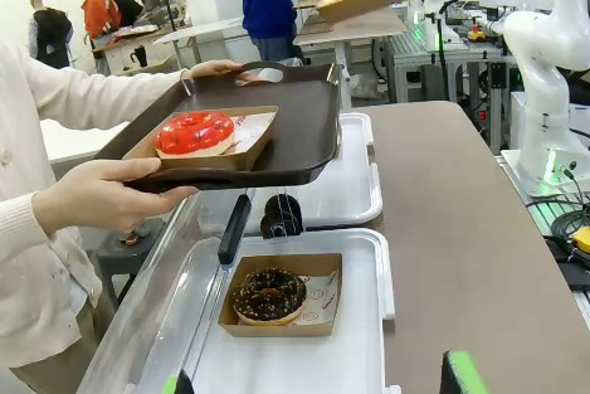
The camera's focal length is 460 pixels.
The breadth of the chocolate donut @ (267, 293) is about 88 millimetres.
The depth of the chocolate donut @ (267, 293) is 566 millimetres.
